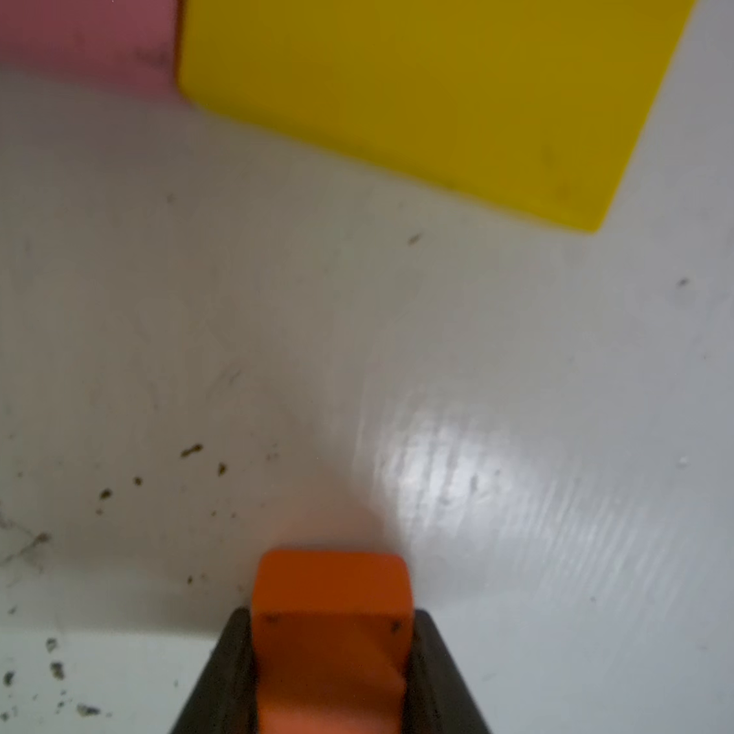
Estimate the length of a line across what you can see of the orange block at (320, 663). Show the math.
True span ≈ 2.7 cm
Edge pixels: (256, 663), (406, 663)
Span in pixels = 406 − 256 = 150 px
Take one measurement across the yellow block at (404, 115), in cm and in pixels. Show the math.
True span ≈ 5.2 cm
Edge pixels: (230, 115), (646, 115)
Span in pixels = 646 − 230 = 416 px
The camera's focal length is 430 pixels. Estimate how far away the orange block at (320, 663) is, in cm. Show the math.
Depth = focal length × true span / span in pixels = 430 × 2.7 / 150 = 7.7 cm
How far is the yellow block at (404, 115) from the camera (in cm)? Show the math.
Depth = focal length × true span / span in pixels = 430 × 5.2 / 416 = 5.4 cm
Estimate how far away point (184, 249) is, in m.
0.07
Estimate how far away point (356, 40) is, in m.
0.05
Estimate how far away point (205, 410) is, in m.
0.08
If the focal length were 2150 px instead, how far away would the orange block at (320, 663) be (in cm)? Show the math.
Depth = focal length × true span / span in pixels = 2150 × 2.7 / 150 = 38.7 cm
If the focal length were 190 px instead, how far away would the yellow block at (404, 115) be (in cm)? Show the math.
Depth = focal length × true span / span in pixels = 190 × 5.2 / 416 = 2.4 cm
